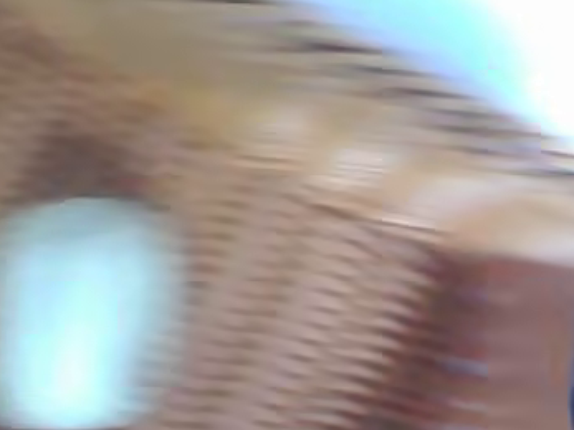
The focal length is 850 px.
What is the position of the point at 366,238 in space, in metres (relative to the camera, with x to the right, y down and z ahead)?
(0.024, 0.007, 0.254)

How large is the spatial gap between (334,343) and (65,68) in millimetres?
115

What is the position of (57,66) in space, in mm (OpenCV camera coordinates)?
(-70, -45, 255)

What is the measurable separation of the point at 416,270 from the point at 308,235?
0.03m

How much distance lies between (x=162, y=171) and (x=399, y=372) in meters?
0.09

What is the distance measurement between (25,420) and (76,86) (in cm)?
9.8

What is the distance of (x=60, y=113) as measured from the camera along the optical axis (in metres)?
0.26

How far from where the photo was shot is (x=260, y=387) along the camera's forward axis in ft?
0.83

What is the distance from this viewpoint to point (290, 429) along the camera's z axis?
252mm

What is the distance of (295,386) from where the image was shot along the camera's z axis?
0.828 ft

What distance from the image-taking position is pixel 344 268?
9.98 inches

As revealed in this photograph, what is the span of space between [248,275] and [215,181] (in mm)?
30

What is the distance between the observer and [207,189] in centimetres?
25.4

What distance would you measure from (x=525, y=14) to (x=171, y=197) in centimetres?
12.3

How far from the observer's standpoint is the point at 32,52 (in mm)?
255

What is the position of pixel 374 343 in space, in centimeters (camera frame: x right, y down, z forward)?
(2.6, 3.7, 25.3)

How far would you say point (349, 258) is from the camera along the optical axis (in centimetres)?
25.3

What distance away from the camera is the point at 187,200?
0.833 ft
